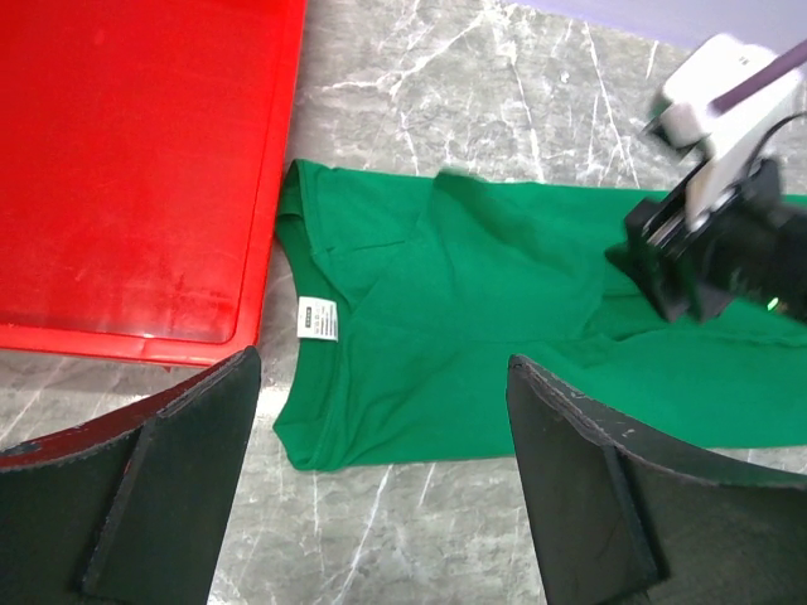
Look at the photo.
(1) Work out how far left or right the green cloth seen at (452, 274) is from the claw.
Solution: right by 4.4 cm
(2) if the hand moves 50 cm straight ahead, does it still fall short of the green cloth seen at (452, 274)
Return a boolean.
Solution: false
